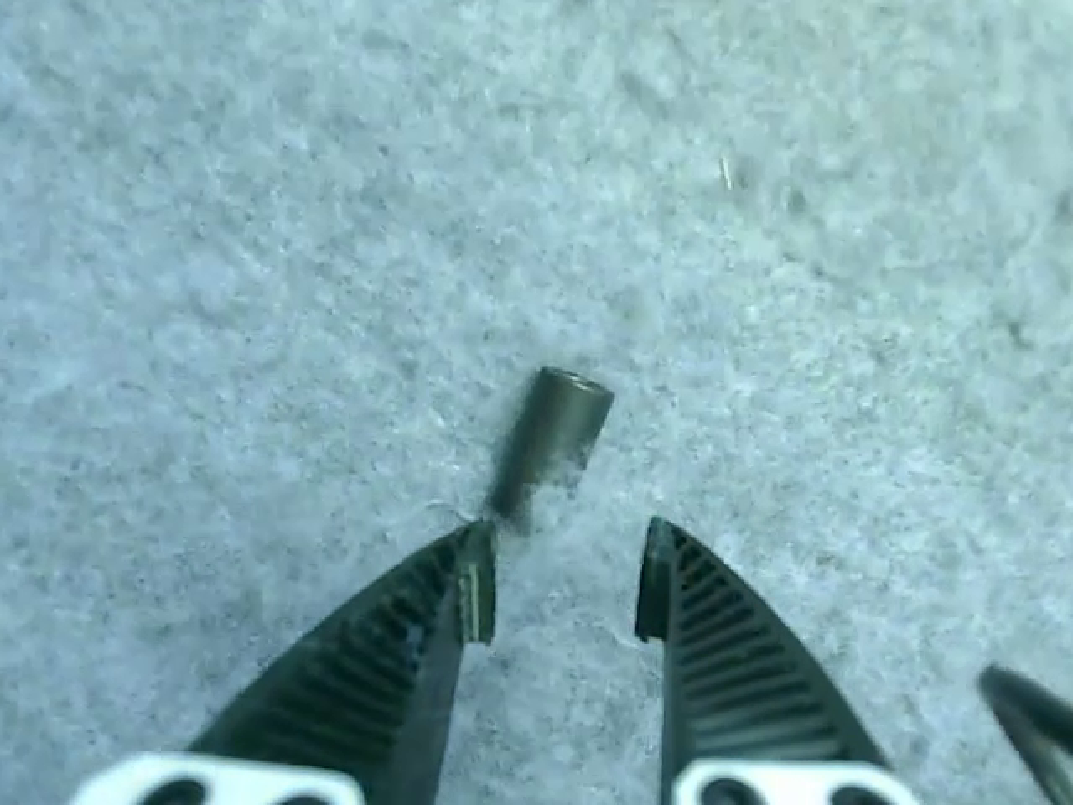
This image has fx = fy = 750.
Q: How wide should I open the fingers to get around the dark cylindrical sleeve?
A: I'd put it at 1.9 cm.
